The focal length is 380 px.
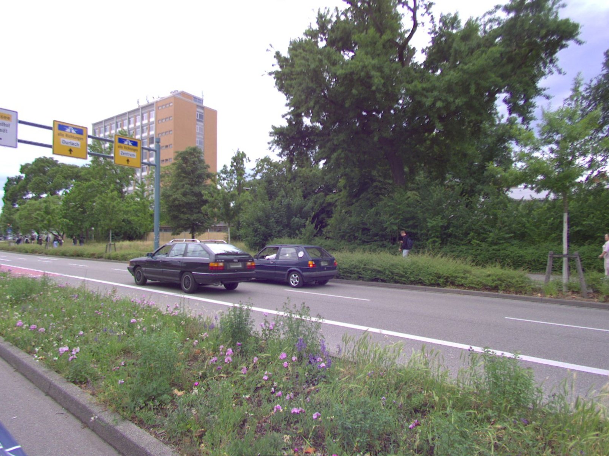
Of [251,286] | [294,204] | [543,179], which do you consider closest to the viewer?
[251,286]

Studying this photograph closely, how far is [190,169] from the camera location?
41588mm

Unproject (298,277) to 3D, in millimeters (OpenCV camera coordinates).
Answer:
(-213, 1511, 11964)

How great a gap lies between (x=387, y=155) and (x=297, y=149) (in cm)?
566

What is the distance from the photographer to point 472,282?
11.6m

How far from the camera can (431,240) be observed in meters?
18.6

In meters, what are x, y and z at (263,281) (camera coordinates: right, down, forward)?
(-1.07, 1.32, 9.63)

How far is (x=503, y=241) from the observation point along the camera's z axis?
17047 millimetres

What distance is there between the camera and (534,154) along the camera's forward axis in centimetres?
1118

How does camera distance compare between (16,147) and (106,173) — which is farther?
(106,173)

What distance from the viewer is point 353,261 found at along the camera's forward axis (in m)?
11.8

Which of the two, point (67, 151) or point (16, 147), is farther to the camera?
point (67, 151)

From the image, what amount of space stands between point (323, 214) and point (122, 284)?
3052cm

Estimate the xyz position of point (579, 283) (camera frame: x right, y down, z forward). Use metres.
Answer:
(7.31, 1.43, 10.57)

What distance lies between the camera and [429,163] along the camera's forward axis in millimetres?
24296

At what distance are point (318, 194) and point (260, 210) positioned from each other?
33.0 ft

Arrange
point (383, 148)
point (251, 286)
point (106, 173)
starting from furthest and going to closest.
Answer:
point (106, 173) > point (383, 148) > point (251, 286)

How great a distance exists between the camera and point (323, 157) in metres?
21.1

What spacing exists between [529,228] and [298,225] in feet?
55.8

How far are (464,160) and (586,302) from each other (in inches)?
715

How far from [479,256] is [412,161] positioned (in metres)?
10.2

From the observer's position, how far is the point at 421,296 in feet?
35.0

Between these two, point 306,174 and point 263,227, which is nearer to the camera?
point 263,227
